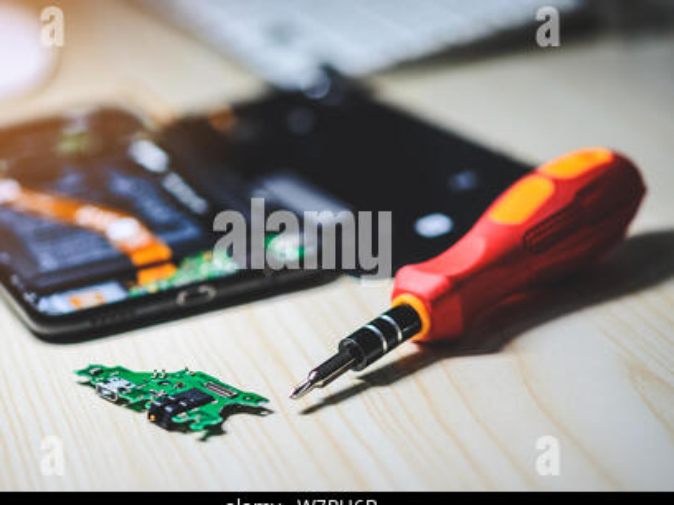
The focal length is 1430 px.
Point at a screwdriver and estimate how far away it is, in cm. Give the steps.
Location: (503, 256)
Opposite edges: (291, 395), (635, 167)
Span in pixels = sqrt((635 - 291)^2 + (395 - 167)^2) = 413 px
Real span: about 9.0 cm
Distance from the camera = focal length * real span / span in pixels = 1430 * 9.0 / 413 = 31.2 cm
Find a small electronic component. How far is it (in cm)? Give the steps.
Location: (169, 395)
Opposite edges: (76, 373), (266, 401)
Span in pixels = sqrt((266 - 76)^2 + (401 - 373)^2) = 192 px
Real span: about 3.9 cm
Distance from the camera = focal length * real span / span in pixels = 1430 * 3.9 / 192 = 29.0 cm
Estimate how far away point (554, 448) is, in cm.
27.3
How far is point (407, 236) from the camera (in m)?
0.344
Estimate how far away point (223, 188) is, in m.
0.367
